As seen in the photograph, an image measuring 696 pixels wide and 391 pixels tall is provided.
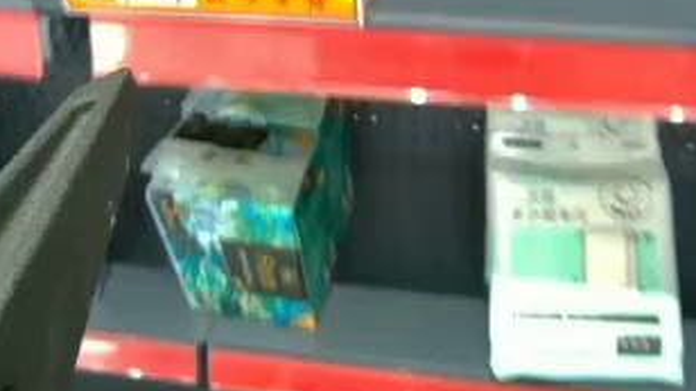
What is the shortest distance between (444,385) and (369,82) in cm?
40.1

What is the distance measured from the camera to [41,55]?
0.50m

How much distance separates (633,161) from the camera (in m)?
0.73

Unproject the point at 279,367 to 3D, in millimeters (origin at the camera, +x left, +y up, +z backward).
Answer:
(71, -178, -798)

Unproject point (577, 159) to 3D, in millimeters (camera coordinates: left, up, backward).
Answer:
(-232, 37, -741)

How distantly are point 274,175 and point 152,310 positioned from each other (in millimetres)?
277

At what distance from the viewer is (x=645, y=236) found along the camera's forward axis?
2.342 ft

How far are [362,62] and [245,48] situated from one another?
76 millimetres

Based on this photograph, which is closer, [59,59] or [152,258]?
[59,59]

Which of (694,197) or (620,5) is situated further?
(694,197)

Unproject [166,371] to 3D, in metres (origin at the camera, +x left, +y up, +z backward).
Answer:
(0.199, -0.192, -0.845)

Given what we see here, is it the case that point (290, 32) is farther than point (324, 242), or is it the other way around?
point (324, 242)

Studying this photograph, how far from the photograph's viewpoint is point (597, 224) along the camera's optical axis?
2.359ft

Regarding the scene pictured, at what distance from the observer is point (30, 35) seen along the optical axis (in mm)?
497

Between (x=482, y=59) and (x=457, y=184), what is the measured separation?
0.46m

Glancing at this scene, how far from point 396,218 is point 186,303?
257 mm

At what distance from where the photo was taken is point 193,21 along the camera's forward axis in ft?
1.52

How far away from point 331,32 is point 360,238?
0.45 metres

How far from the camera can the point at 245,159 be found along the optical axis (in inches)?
26.87

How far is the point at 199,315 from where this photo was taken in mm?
839

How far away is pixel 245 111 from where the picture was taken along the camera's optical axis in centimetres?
71.7
